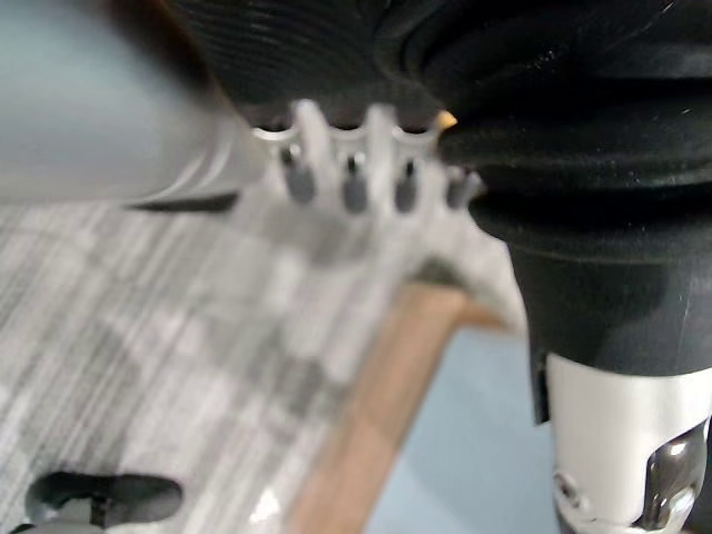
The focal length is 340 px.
Seen from the camera, of the surface at (269, 433) and the surface at (663, 501) the further one is the surface at (269, 433).
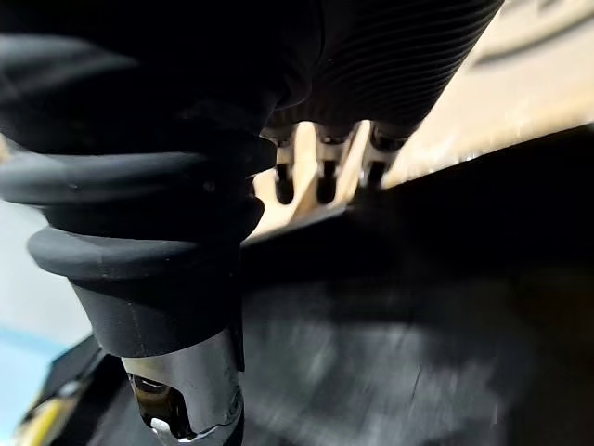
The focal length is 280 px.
Seen from the camera, of the surface at (178, 381) and the surface at (54, 216) the further one is the surface at (178, 381).
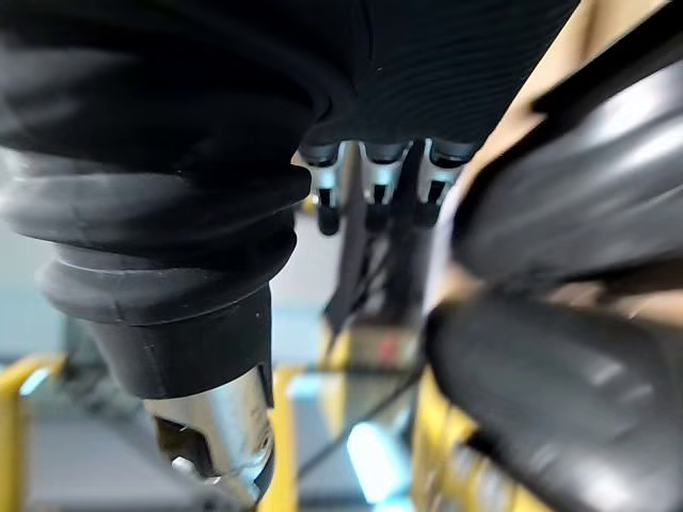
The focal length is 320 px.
Seen from the camera, of the surface at (334, 198) and the surface at (126, 264) the further one is the surface at (334, 198).
